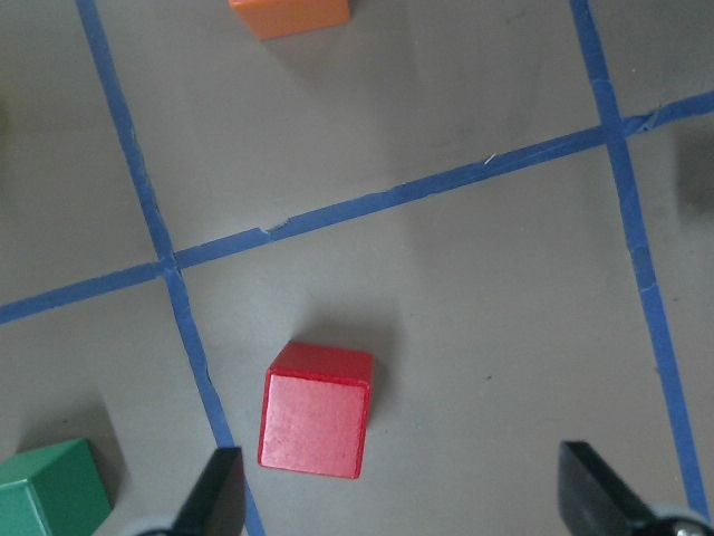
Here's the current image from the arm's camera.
Where along the depth axis is the surface at (511, 24), counting from the camera (cm)?
Answer:
26.0 cm
What's the distance from my viewpoint to the surface at (119, 419) (cm)?
Answer:
29.8 cm
How far into the scene is the surface at (455, 153), counting from the camera (cm)?
Answer:
26.9 cm
Depth reading at the surface at (434, 97) (cm)?
Answer:
26.6 cm
From the camera, how far is the surface at (441, 82) (cm)?
Answer:
26.5 cm
